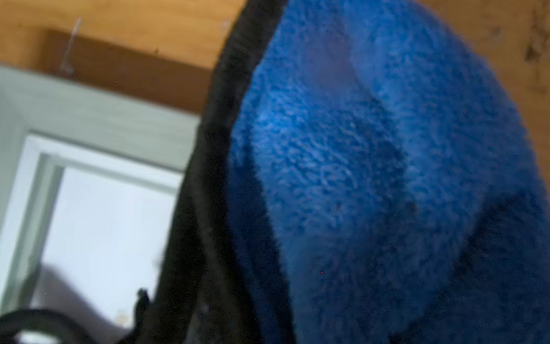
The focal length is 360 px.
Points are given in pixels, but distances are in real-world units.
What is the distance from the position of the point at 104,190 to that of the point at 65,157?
15 mm

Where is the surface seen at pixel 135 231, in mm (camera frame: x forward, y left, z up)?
(132, 46, -18)

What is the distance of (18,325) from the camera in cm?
12.5

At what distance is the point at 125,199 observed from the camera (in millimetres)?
132

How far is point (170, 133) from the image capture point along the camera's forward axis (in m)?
0.121

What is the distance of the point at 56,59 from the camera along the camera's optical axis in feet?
0.453

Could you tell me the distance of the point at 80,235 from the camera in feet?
0.441

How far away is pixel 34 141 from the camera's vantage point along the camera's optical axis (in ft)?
0.401

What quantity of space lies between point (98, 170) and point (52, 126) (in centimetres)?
1.8

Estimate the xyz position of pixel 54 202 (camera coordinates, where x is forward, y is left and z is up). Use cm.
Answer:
(13.3, 7.2, -0.9)

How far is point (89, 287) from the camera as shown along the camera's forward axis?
13.4cm

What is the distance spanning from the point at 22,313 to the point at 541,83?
183 mm

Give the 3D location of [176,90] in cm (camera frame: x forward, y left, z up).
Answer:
(13.0, 3.3, 2.7)

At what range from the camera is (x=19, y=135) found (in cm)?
12.2

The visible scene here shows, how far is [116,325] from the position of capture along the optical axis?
0.133m

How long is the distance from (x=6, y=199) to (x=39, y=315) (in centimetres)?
3.5

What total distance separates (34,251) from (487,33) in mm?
167

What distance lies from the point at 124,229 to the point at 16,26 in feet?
0.261
